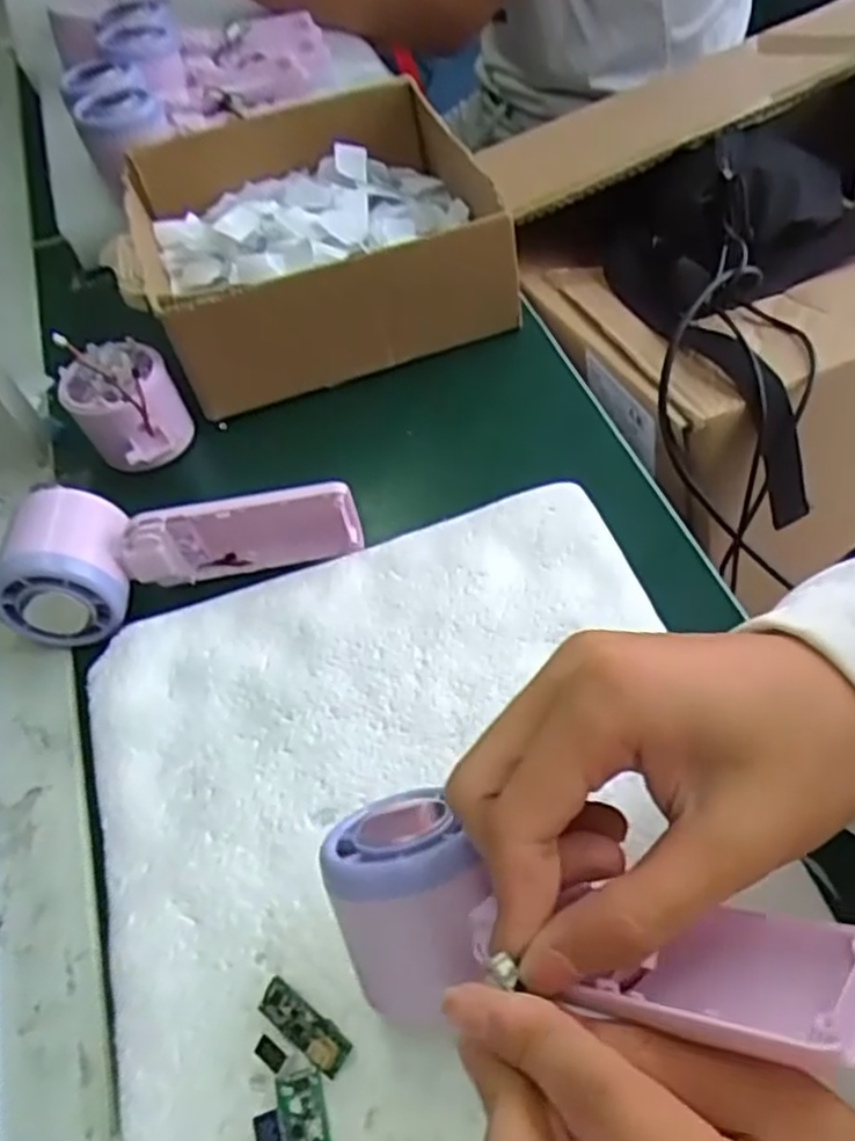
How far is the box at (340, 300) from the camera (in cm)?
53.8
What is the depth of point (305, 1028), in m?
0.287
